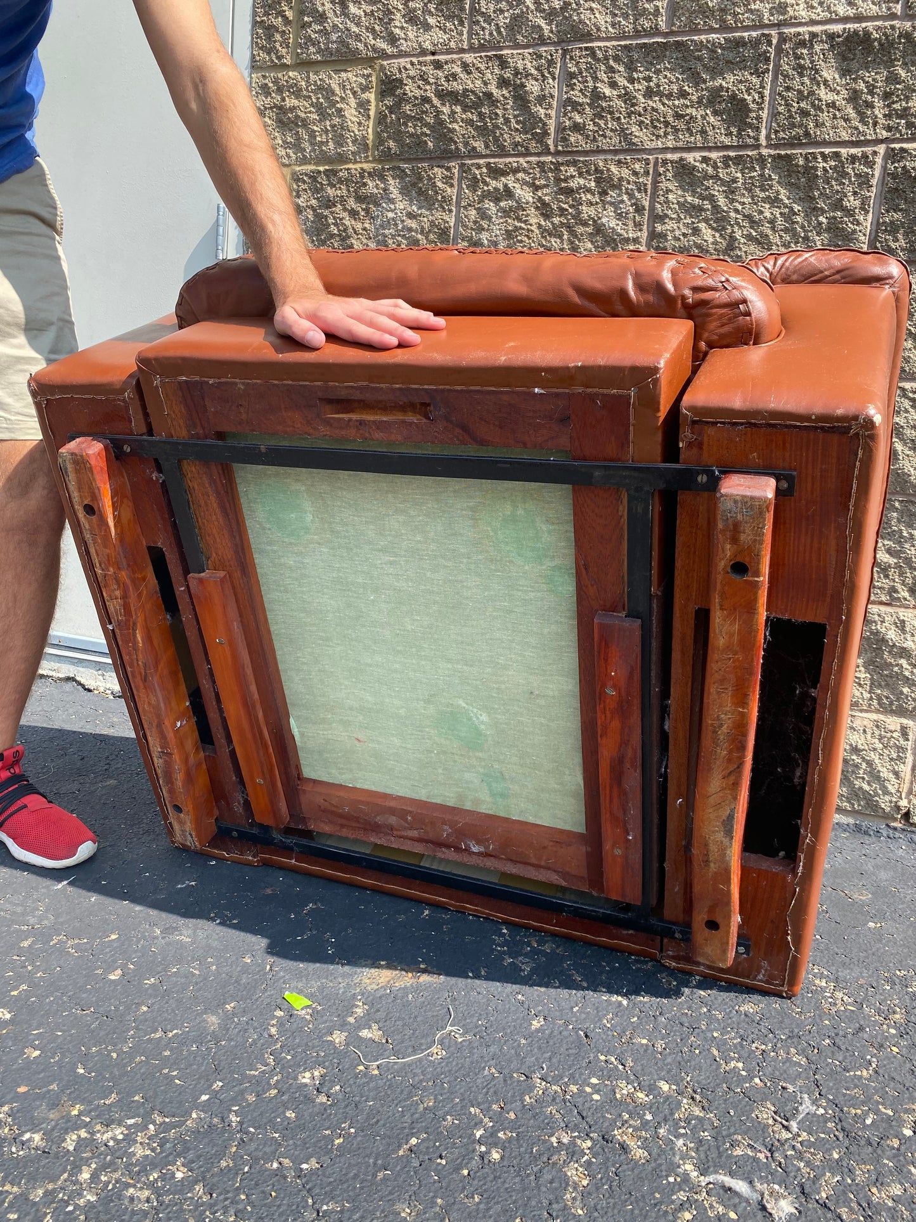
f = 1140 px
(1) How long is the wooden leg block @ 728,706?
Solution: approx. 0.56 meters
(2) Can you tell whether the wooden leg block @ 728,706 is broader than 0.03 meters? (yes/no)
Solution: yes
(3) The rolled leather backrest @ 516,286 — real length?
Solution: approx. 0.72 meters
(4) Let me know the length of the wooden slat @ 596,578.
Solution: approx. 0.58 meters
